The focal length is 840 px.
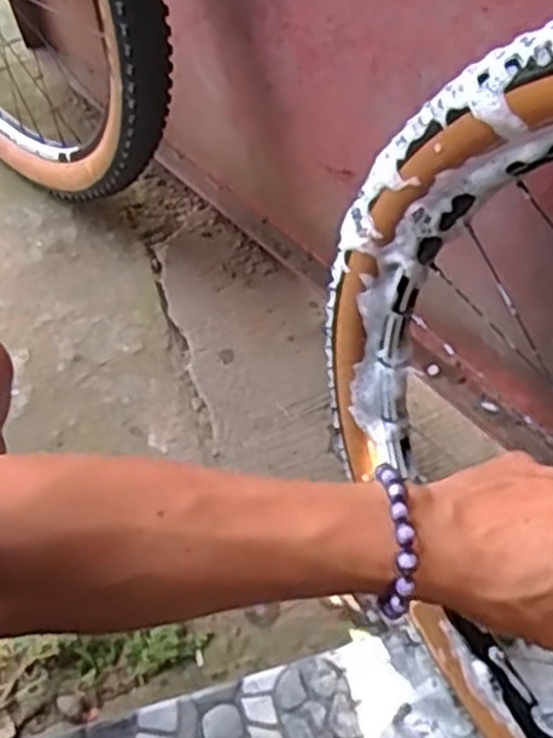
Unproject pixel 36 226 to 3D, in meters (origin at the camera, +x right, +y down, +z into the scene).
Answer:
(-0.319, -0.191, 1.082)

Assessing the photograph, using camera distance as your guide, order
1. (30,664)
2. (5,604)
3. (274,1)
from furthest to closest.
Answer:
1. (30,664)
2. (274,1)
3. (5,604)

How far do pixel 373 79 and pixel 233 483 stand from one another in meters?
0.37

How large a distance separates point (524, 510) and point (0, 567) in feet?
0.83

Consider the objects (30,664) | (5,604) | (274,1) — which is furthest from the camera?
(30,664)

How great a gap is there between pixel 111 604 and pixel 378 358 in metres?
0.34

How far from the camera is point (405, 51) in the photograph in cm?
59.9

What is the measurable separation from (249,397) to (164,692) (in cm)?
30.6

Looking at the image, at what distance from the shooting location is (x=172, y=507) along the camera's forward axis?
40.2cm

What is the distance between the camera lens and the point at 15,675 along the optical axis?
83.9 cm

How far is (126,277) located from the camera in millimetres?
1038

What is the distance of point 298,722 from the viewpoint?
79.8 centimetres

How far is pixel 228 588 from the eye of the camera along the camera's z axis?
0.41 m

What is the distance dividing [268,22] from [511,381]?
1.342ft

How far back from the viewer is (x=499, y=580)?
1.413 ft

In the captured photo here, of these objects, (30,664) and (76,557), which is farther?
(30,664)

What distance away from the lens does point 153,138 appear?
845mm

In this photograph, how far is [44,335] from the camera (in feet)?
3.31

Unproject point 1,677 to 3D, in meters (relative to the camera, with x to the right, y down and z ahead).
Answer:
(-0.263, 0.287, 0.839)

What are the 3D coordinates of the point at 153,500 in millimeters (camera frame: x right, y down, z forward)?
(-57, 59, 399)

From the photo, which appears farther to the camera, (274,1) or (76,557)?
(274,1)

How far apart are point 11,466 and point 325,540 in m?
0.15

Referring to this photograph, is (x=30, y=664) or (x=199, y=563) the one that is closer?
(x=199, y=563)
